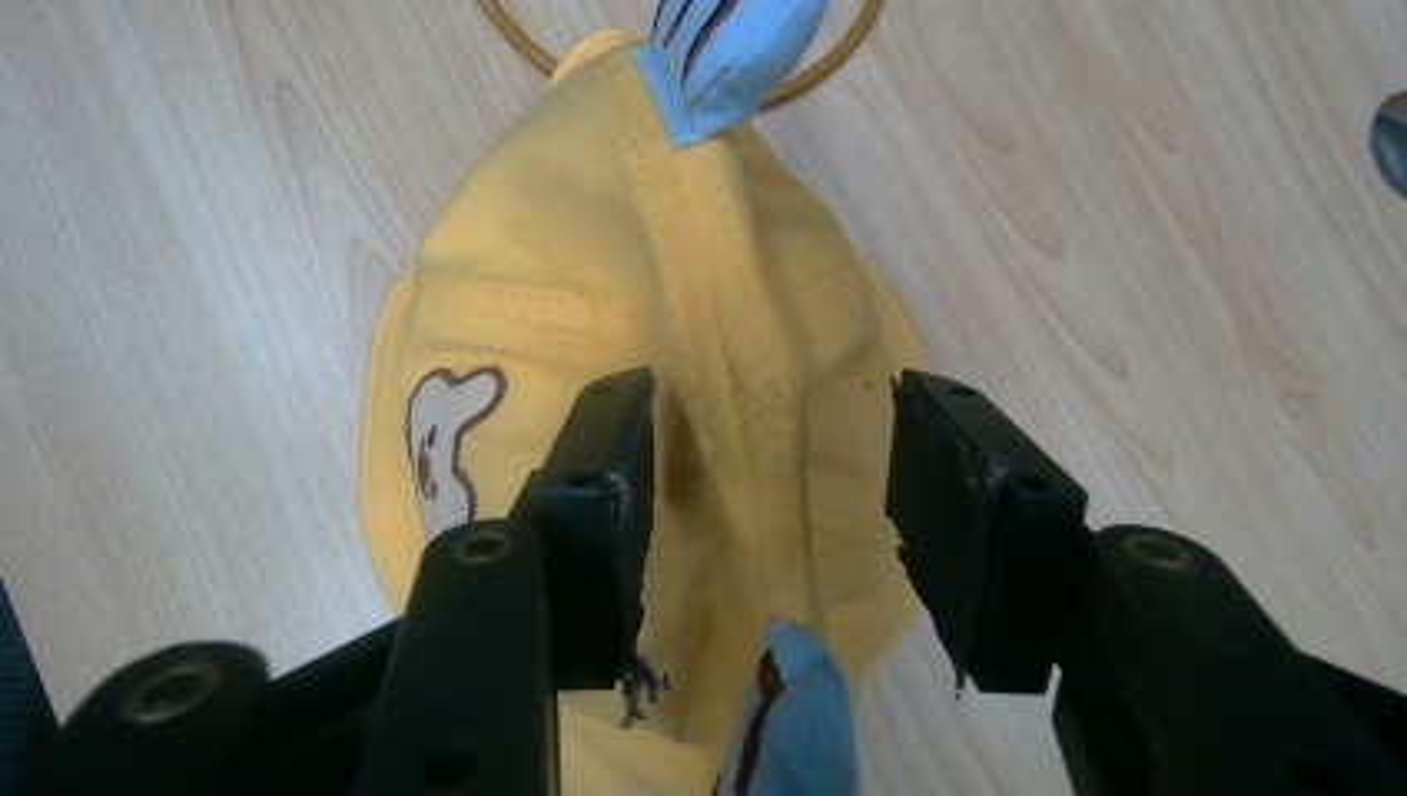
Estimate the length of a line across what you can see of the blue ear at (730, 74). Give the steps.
Actual size ~ 2.3 cm
Edges: (642, 74), (788, 74)
Size in the image = 788 - 642 = 146 px
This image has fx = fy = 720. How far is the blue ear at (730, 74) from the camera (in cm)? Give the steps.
Depth = focal length * actual size / size in the image = 720 * 2.3 / 146 = 11.3 cm
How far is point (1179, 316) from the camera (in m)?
0.265
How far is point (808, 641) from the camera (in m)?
0.084
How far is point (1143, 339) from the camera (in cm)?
26.2
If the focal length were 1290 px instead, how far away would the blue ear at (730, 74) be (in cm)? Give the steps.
Depth = focal length * actual size / size in the image = 1290 * 2.3 / 146 = 20.3 cm
